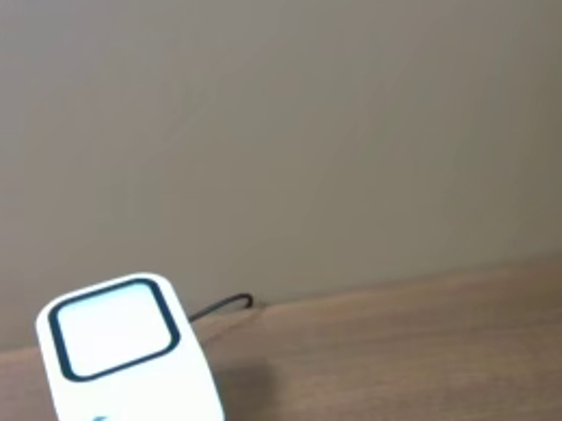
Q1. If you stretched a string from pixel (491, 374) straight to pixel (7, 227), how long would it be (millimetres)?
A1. 430 mm

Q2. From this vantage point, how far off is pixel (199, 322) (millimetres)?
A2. 651 mm

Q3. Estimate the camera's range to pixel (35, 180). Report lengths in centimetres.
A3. 64.1 cm

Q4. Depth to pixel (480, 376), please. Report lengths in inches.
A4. 18.1 in

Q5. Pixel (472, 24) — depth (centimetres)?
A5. 56.5 cm

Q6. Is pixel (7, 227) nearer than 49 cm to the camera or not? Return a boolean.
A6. false

